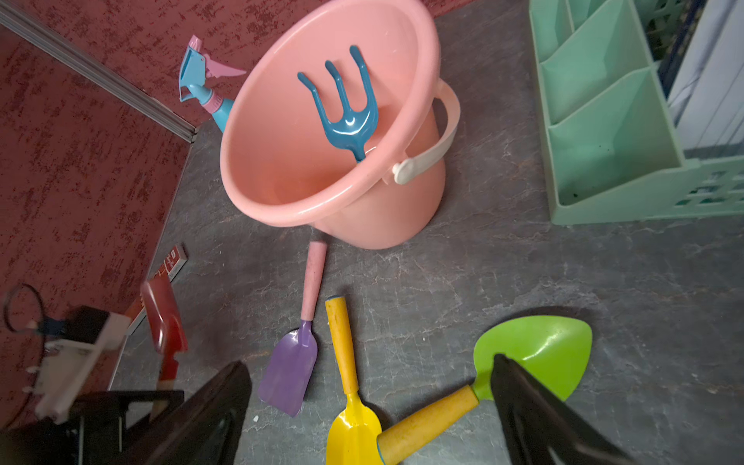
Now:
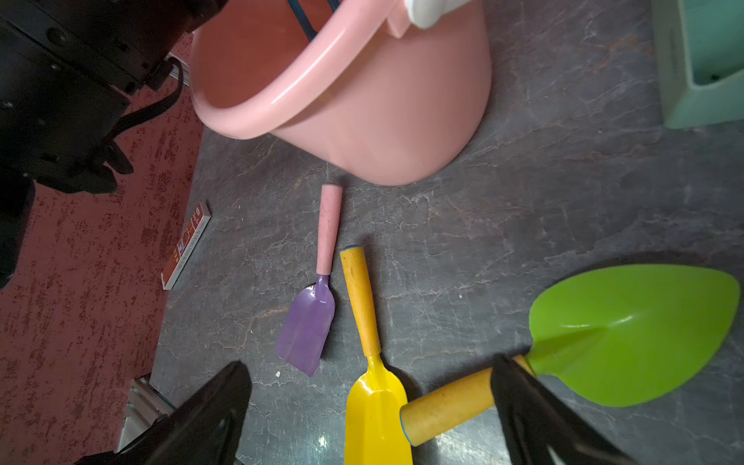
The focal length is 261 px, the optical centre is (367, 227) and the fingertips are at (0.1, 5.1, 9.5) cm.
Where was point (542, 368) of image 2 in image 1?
[482, 394]
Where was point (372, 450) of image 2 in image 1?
out of view
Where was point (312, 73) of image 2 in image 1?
[333, 200]
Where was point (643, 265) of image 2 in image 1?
[543, 315]
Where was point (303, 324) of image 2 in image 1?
[285, 367]
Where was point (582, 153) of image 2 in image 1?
[504, 234]
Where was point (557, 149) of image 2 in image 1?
[489, 229]
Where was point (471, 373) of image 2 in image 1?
[432, 402]
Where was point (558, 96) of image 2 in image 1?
[489, 192]
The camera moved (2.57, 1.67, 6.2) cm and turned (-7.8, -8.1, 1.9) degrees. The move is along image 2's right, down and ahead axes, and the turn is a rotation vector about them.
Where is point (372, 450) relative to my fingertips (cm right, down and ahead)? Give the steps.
In image 1: out of view, so can't triangulate
Depth by eye ~ 23.6 cm
Right of the camera ~ 0.5 cm
Down from the camera ~ 18.8 cm
Offset = (right, down, depth) - fingertips = (0.5, 18.8, 23.6) - (0.1, 5.1, 9.5) = (0.4, 13.7, 14.1) cm
Would closing now pinch that exact spot? no
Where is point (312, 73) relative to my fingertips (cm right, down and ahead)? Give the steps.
In image 1: (333, 200)
Lens distortion: small, but non-square pixels can throw off triangulation
Depth by eye ~ 11.1 cm
Right of the camera ~ -2.3 cm
Down from the camera ~ -6.1 cm
Offset = (right, down, depth) - fingertips = (-2.3, -6.1, 11.1) - (0.1, 5.1, 9.5) = (-2.4, -11.2, 1.6) cm
Would closing now pinch that exact spot? no
